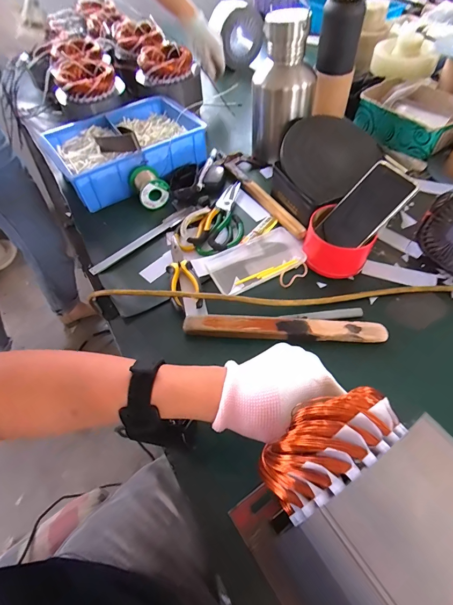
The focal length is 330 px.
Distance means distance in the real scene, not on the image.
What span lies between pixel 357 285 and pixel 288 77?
416 mm

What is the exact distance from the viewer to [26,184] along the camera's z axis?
3.235 feet

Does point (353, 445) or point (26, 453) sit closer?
point (353, 445)

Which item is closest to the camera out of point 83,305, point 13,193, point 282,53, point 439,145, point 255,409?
point 255,409

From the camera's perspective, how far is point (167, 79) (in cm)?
77.4

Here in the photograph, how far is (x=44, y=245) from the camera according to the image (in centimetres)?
112.7

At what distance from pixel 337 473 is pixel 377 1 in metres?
1.139

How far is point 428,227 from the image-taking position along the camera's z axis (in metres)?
0.531

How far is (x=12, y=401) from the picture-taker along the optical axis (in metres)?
0.291

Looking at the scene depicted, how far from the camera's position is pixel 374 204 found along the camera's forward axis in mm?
525

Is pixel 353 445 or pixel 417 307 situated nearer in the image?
pixel 353 445

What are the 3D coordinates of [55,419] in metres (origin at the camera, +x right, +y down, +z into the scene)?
(-0.153, 0.104, 0.294)

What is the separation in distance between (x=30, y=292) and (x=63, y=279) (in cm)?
48.6

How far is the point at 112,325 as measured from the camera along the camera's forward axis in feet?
1.653

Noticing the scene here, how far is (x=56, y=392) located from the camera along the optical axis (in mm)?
287

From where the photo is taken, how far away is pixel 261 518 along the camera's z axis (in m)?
0.326

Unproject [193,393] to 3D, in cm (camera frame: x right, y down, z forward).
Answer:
(-2.9, 7.9, 28.5)

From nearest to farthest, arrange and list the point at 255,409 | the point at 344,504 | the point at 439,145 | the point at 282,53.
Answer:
the point at 344,504 < the point at 255,409 < the point at 282,53 < the point at 439,145

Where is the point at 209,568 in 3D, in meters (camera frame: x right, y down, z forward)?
(-0.028, 0.421, 0.521)

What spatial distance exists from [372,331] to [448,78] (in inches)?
27.34

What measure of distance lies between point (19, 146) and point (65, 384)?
90.8 centimetres

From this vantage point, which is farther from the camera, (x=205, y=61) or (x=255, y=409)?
(x=205, y=61)

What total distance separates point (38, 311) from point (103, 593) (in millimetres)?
1509
